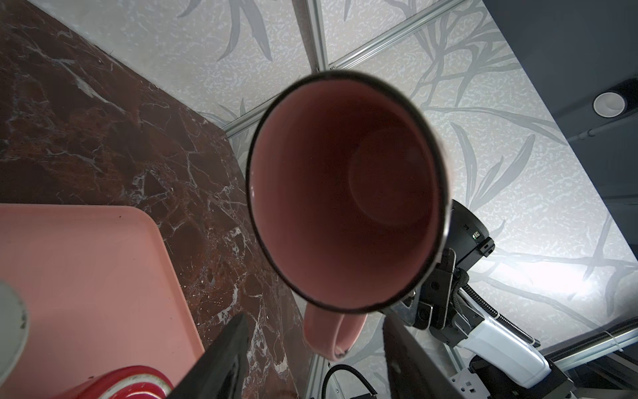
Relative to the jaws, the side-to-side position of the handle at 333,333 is 0.8 centimeters right.
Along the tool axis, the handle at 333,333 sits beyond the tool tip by 0.6 centimeters.
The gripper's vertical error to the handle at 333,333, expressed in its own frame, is 1.2 centimeters down.
